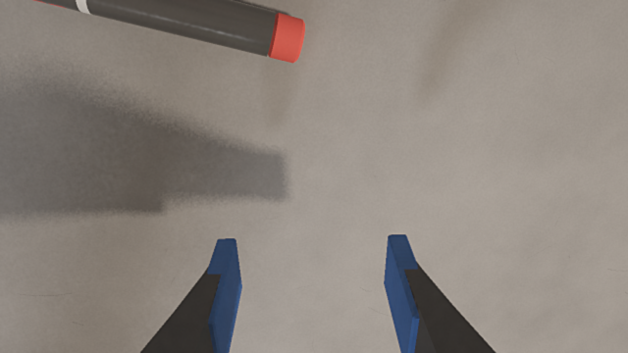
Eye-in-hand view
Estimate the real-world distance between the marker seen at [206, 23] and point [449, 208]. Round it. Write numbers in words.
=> Twelve centimetres
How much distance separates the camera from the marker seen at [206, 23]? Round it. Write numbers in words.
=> Twelve centimetres
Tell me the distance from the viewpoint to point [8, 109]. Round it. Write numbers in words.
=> Thirteen centimetres
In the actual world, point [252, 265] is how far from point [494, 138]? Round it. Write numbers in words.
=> Eleven centimetres
